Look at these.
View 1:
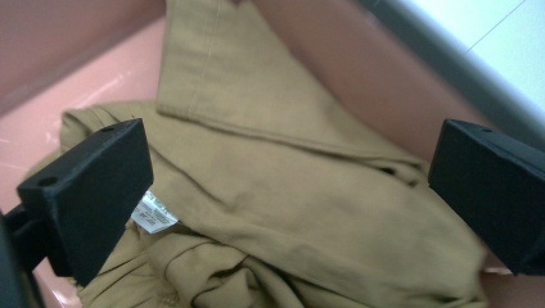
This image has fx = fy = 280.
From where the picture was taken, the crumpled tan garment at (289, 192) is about 11.8 centimeters away.
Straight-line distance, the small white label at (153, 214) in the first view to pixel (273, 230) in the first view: 4.9 centimeters.
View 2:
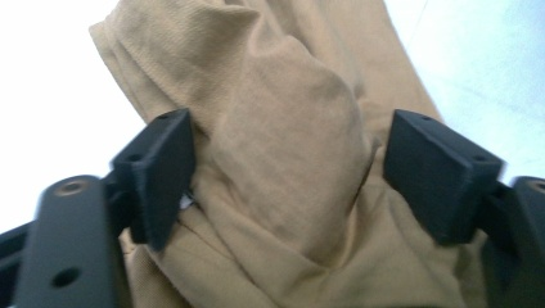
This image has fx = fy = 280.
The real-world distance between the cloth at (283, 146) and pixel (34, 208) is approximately 12.4 centimeters.
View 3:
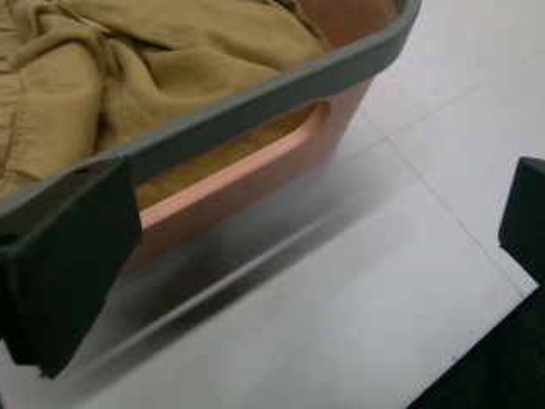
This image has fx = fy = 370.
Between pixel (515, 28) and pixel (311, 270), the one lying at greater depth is pixel (515, 28).
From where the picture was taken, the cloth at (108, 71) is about 16.7 centimeters away.
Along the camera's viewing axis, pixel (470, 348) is 16.0 centimeters out.
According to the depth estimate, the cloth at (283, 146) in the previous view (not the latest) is 11.2 centimeters from the camera.
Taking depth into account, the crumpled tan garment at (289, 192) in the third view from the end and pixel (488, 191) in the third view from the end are 6.9 centimeters apart.
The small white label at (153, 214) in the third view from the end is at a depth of 11.4 centimeters.
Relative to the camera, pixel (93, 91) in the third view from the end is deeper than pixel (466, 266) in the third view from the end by 6.0 centimeters.
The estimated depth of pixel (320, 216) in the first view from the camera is 11.4 centimeters.
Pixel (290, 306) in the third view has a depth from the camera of 16.4 centimeters.
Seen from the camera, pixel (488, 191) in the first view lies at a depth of 6.4 centimeters.
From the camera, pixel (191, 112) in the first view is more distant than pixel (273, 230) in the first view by 2.3 centimeters.
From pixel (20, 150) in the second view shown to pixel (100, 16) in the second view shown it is 9.8 centimeters.
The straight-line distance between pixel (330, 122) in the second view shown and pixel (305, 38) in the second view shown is 7.6 centimeters.
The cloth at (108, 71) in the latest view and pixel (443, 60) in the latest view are 20.1 centimeters apart.
